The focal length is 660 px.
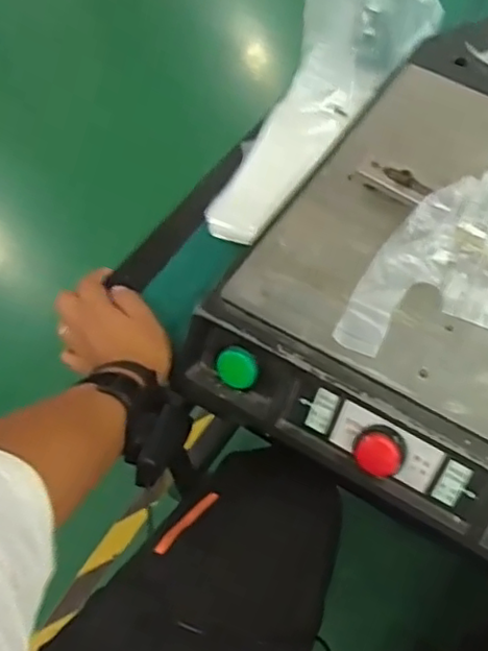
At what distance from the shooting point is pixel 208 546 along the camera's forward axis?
1.953 ft

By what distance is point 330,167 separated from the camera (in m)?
0.632

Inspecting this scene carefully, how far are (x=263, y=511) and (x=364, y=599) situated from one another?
531 mm

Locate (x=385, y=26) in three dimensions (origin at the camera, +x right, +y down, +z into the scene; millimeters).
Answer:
(160, -331, 752)

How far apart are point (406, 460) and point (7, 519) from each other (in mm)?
314

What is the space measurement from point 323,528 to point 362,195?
32.0cm

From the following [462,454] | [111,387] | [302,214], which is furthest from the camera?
[302,214]

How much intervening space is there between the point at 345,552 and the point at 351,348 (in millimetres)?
652

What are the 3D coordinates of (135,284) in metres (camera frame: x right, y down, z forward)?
(-0.103, -0.038, 0.668)

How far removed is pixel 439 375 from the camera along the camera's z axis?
511mm

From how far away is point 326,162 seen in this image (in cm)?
63.8

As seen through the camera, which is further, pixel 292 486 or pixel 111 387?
pixel 292 486

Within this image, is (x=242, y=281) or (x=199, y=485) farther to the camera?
(x=199, y=485)

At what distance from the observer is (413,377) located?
1.682 feet

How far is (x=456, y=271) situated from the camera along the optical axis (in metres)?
0.532

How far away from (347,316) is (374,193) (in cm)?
14.1

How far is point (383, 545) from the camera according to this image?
1.059m

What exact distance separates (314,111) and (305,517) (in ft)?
1.399

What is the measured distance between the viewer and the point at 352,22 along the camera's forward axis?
72.7 cm

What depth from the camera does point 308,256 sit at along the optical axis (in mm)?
578

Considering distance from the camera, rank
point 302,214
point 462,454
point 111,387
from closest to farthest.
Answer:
point 462,454, point 111,387, point 302,214

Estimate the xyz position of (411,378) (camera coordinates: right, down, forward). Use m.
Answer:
(0.133, 0.042, 0.513)

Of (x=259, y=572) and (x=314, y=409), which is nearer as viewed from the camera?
(x=314, y=409)
